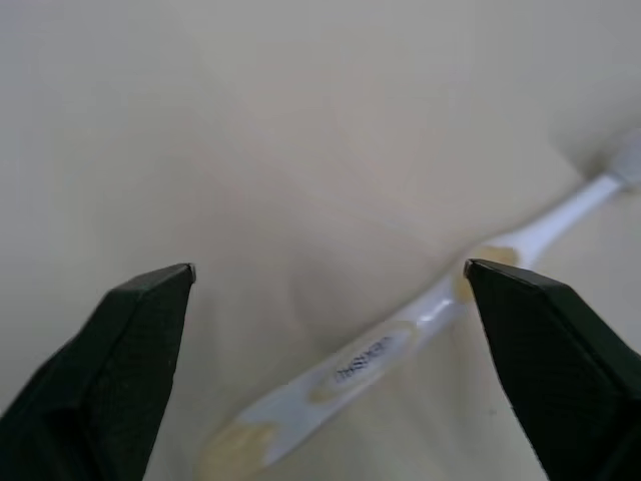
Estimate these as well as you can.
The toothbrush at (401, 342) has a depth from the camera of 12.2 centimetres.
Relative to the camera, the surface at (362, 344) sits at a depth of 12.2 centimetres.
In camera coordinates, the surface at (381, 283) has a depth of 12.9 centimetres.
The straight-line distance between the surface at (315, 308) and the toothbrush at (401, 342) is 2.9 centimetres.
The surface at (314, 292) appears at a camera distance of 13.0 centimetres.
